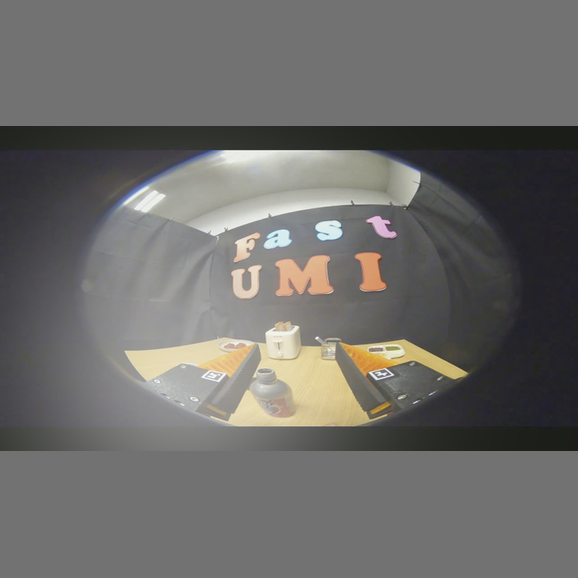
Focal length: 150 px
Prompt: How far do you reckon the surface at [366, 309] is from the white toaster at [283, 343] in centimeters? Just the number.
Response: 48.3

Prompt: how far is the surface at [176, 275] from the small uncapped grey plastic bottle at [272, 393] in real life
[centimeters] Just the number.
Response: 110.3

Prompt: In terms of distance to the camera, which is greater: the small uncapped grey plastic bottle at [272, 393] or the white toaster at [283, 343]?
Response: white toaster

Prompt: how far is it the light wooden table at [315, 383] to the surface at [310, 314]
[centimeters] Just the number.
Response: 49.1

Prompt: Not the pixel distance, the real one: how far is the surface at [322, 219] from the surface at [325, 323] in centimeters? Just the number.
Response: 76.8

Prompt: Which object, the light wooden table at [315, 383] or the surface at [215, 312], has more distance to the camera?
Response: surface at [215, 312]

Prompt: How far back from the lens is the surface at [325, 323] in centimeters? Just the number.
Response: 79.4

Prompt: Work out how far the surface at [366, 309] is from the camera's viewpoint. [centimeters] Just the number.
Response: 73.2

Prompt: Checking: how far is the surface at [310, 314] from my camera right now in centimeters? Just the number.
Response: 82.4

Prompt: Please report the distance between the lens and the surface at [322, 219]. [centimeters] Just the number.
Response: 86.2

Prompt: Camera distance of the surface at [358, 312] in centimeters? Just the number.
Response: 74.3

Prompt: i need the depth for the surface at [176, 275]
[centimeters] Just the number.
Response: 83.2

